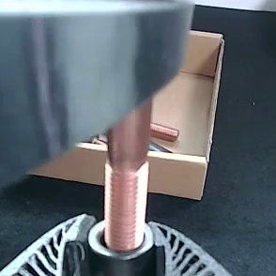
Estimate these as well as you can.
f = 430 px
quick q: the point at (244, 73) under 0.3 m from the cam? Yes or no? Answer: no
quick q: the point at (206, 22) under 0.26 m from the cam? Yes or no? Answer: no
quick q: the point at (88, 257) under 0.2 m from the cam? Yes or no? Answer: yes
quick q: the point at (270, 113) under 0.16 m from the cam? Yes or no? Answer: no
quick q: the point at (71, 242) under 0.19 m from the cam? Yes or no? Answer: yes
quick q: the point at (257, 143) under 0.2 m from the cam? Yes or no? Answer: no
